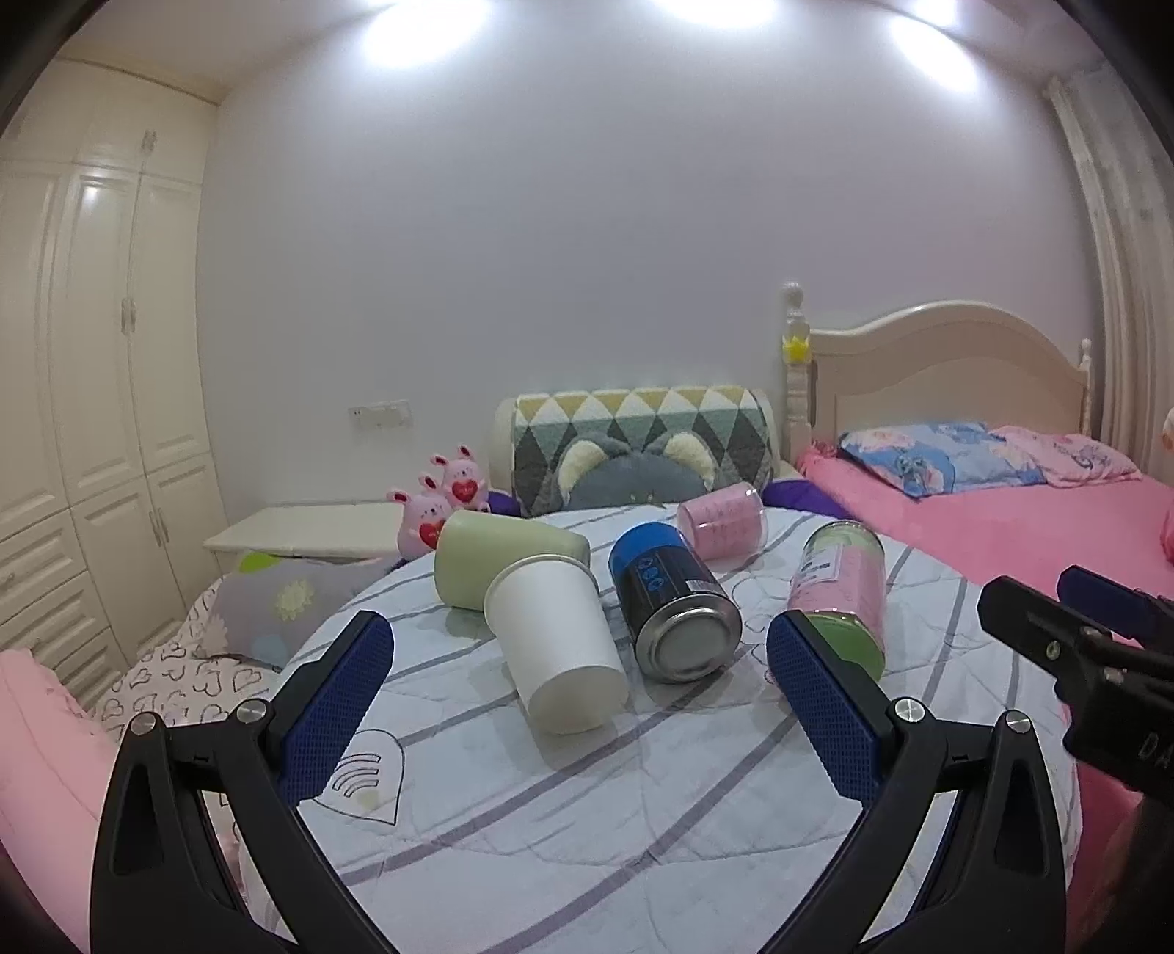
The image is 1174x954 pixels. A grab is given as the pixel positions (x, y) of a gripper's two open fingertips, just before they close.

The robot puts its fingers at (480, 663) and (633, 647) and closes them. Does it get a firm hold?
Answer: Yes

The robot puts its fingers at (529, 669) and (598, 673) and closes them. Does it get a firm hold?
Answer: No

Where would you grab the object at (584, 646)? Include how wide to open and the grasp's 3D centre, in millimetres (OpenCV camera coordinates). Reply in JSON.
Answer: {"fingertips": [[480, 650], [627, 636]], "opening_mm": 82, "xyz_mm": [-14, 89, 237]}

